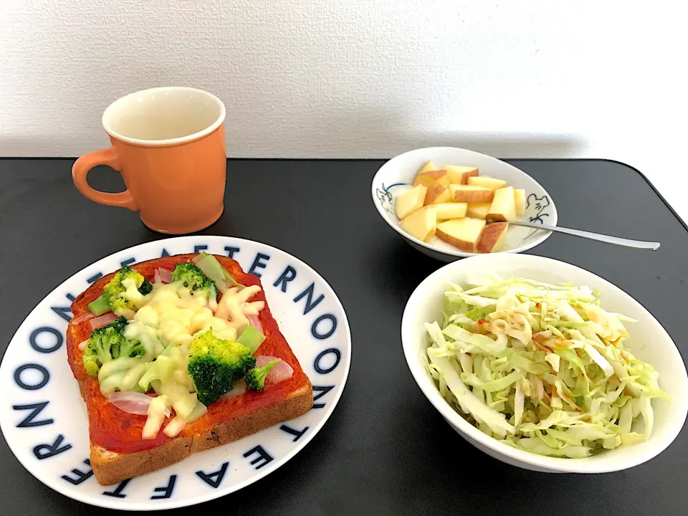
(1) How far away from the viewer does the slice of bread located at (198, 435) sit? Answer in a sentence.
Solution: Measured from the camera, the slice of bread located at (198, 435) is 373 mm away.
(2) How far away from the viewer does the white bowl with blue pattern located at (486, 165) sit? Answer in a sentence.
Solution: Measured from the camera, the white bowl with blue pattern located at (486, 165) is 554 mm away.
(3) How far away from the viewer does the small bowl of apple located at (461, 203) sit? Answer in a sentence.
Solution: Measured from the camera, the small bowl of apple located at (461, 203) is 520 mm away.
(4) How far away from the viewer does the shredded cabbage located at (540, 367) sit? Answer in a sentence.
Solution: Measured from the camera, the shredded cabbage located at (540, 367) is 380 mm away.
